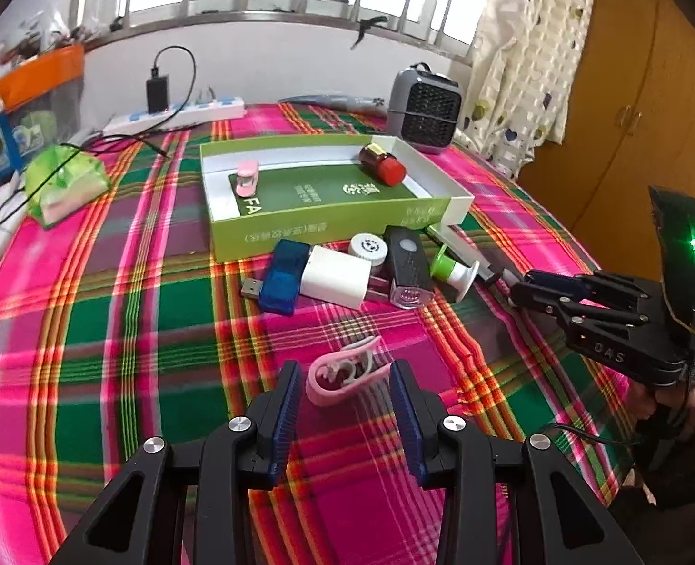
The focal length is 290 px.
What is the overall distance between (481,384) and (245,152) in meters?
0.296

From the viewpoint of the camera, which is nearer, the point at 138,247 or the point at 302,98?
the point at 138,247

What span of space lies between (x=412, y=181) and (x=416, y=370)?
0.796 feet

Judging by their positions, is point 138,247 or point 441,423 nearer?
point 441,423

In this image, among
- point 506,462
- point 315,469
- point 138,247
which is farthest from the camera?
point 138,247

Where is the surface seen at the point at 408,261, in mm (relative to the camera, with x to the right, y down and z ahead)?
(41, -14, 194)

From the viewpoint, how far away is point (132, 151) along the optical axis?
29.8cm

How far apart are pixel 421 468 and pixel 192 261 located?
0.614 ft

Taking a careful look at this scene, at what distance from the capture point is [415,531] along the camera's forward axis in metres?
0.098

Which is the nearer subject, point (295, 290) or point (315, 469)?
point (315, 469)

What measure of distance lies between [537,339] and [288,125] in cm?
44.2

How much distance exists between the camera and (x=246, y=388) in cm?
13.6

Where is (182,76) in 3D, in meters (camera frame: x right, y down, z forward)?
(-0.371, -0.471, 0.464)

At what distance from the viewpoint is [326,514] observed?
10.0cm

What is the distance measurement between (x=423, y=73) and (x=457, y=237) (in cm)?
27.3

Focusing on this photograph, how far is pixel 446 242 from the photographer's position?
9.55 inches

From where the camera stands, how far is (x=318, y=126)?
432 mm

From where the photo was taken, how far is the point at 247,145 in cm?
26.7

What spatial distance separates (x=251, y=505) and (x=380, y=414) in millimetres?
79

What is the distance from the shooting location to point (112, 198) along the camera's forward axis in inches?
8.70

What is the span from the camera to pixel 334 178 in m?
0.295

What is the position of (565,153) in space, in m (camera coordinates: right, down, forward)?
(0.804, -0.484, 0.782)

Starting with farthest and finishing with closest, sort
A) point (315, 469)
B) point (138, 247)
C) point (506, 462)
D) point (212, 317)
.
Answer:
point (138, 247) → point (212, 317) → point (315, 469) → point (506, 462)
